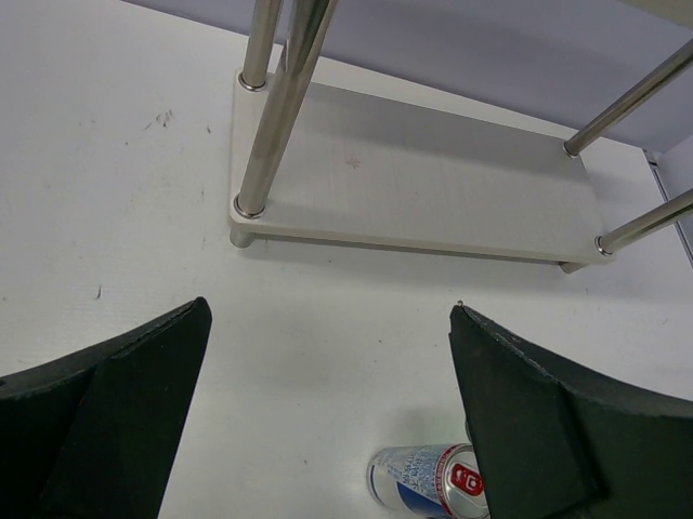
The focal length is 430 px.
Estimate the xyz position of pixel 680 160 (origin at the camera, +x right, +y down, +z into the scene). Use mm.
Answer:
(671, -204, 838)

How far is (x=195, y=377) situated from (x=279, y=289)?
306 millimetres

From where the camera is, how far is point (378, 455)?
0.41m

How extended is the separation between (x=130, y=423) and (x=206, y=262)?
345 millimetres

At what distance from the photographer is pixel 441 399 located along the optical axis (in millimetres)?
456

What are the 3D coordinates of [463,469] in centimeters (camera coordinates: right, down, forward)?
(8.3, 14.5, 29.4)

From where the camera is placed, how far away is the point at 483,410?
0.374ft

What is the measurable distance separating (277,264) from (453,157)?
0.25 metres

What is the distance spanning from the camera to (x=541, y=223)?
531 mm

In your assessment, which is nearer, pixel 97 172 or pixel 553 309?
pixel 97 172

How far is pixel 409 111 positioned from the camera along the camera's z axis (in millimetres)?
527

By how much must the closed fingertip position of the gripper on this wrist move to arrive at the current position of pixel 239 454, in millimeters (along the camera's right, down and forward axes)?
(-86, 150, 218)

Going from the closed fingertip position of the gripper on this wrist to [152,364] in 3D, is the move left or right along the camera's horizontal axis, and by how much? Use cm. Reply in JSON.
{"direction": "left", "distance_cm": 4.2}

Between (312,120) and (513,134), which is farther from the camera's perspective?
(513,134)

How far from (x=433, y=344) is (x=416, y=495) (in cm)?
18.9

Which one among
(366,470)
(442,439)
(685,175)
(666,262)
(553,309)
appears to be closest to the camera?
(366,470)

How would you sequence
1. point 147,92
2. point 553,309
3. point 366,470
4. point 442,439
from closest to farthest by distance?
point 366,470, point 442,439, point 147,92, point 553,309

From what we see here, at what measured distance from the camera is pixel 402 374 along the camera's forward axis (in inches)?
17.78

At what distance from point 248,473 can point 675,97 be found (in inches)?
34.65

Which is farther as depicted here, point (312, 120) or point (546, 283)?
point (546, 283)

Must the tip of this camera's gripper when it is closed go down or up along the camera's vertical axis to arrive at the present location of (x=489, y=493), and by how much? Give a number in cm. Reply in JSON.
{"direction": "down", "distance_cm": 4.2}

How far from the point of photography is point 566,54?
0.63 meters

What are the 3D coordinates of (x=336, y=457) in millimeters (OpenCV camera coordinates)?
(-8, 183, 394)

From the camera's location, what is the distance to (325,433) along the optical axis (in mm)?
400

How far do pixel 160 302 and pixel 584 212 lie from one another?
53.9cm

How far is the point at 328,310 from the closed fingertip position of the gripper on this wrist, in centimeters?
30.5

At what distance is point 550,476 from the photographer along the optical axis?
0.08m
